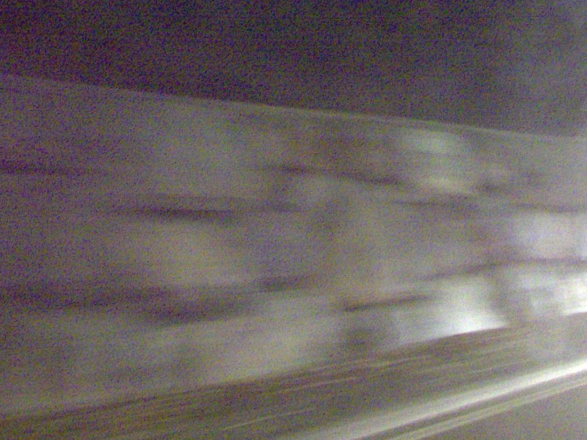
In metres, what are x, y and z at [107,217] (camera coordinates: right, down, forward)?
(-1.25, -0.02, 4.92)

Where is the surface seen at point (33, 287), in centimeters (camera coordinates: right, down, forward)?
(-161, 40, 457)

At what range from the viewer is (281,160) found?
19.2 feet

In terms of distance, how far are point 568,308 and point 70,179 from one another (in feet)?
18.8

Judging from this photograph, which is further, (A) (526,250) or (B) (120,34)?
(B) (120,34)

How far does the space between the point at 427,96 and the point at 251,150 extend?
7.48 m

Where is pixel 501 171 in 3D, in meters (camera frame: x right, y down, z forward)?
(2.30, -0.51, 7.52)

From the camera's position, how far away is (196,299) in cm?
514

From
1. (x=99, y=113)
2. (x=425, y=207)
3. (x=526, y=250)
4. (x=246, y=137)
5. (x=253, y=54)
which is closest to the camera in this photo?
(x=99, y=113)

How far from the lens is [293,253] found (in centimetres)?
580

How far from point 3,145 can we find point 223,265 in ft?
5.58

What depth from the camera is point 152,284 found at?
16.3 ft

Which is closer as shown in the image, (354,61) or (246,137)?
(246,137)

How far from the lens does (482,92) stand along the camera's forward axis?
560 inches

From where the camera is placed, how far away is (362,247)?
6.20m

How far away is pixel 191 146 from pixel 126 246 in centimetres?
88

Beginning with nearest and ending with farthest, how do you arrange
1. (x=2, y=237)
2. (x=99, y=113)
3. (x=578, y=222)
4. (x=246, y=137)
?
(x=2, y=237), (x=99, y=113), (x=246, y=137), (x=578, y=222)

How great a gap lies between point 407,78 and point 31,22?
254 inches

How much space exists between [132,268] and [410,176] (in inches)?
120

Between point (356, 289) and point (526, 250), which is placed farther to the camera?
point (526, 250)

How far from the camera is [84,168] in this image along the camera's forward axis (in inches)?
192

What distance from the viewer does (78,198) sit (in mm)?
4770

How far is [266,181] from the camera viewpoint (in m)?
5.77
